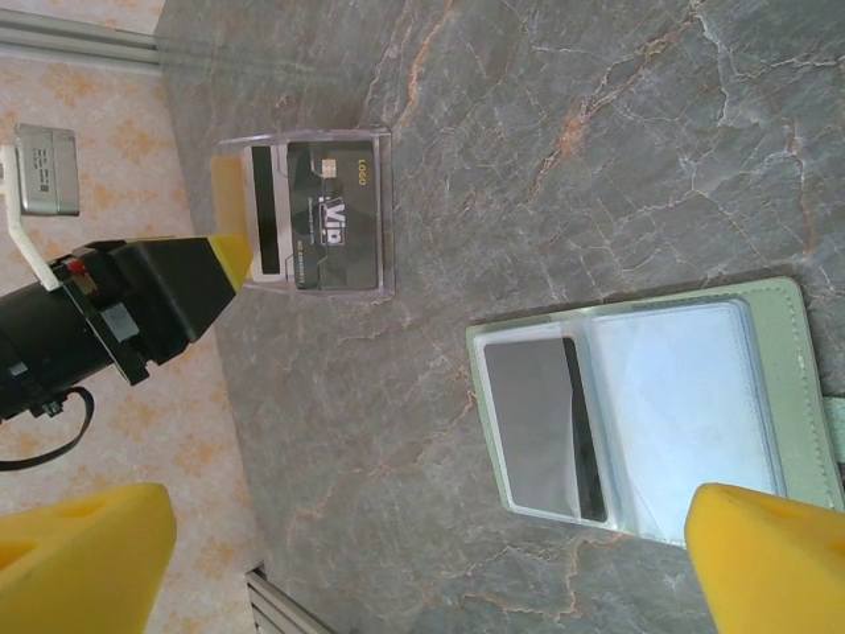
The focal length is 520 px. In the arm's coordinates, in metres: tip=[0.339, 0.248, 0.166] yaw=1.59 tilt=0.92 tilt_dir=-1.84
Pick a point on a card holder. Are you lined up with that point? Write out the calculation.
Card holder: pixel (790, 398)
Where the gripper would land if lowered straight down: (745, 355)
Error right in the picture ≈ 0.015 m
Error up in the picture ≈ -0.013 m
Picture right, in the arm's axes = (cos(yaw), sin(yaw)) = (cos(1.59), sin(1.59)) = (-0.019, 1.000)
Picture up, in the arm's axes = (-sin(yaw), cos(yaw)) = (-1.000, -0.019)
Move = error right × picture right + error up × picture up = 0.015 × (-0.019, 1.000) + (-0.013) × (-1.000, -0.019) = (0.013, 0.015) m
New position = tip + move = (0.339, 0.248) + (0.013, 0.015) = (0.352, 0.263) m
Length of the move = √(0.013² + 0.015²) = 0.01985 m
Lined up (within 0.02 m)? 0.01985 < 0.02, so yes
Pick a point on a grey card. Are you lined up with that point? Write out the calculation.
Grey card: pixel (534, 423)
Where the gripper would land if lowered straight down: (745, 355)
Error right in the picture ≈ -0.086 m
Error up in the picture ≈ -0.055 m
Picture right, in the arm's axes = (cos(yaw), sin(yaw)) = (cos(1.59), sin(1.59)) = (-0.019, 1.000)
Picture up, in the arm's axes = (-sin(yaw), cos(yaw)) = (-1.000, -0.019)
Move = error right × picture right + error up × picture up = -0.086 × (-0.019, 1.000) + (-0.055) × (-1.000, -0.019) = (0.057, -0.085) m
New position = tip + move = (0.339, 0.248) + (0.057, -0.085) = (0.396, 0.163) m
Length of the move = √(0.057² + (-0.085)²) = 0.102 m
Lined up (within 0.02 m)? 0.102 ≥ 0.02, so no
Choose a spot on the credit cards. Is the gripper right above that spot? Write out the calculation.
Credit cards: pixel (322, 230)
Where the gripper would land if lowered straight down: (745, 355)
Error right in the picture ≈ -0.237 m
Error up in the picture ≈ 0.032 m
Picture right, in the arm's axes = (cos(yaw), sin(yaw)) = (cos(1.59), sin(1.59)) = (-0.019, 1.000)
Picture up, in the arm's axes = (-sin(yaw), cos(yaw)) = (-1.000, -0.019)
Move = error right × picture right + error up × picture up = -0.237 × (-0.019, 1.000) + 0.032 × (-1.000, -0.019) = (-0.027, -0.238) m
New position = tip + move = (0.339, 0.248) + (-0.027, -0.238) = (0.312, 0.010) m
Length of the move = √((-0.027)² + (-0.238)²) = 0.240 m
Lined up (within 0.02 m)? 0.240 ≥ 0.02, so no
